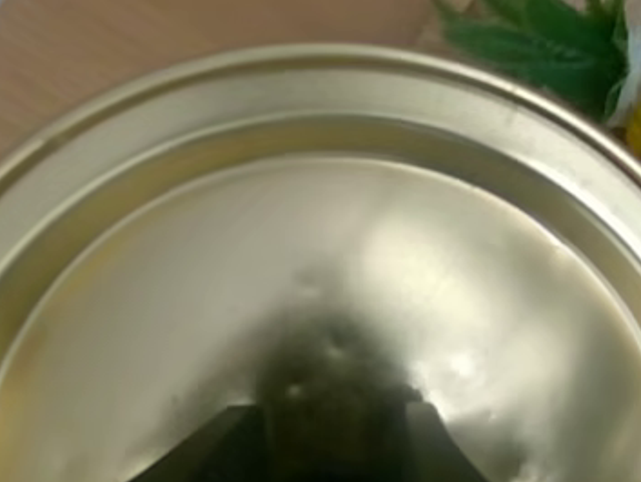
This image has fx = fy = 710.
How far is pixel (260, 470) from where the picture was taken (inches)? About 5.0 in.
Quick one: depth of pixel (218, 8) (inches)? About 10.9 in.
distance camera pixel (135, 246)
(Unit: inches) About 5.5 in.
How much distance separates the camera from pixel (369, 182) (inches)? About 5.3 in.
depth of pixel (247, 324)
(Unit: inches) About 5.4 in.
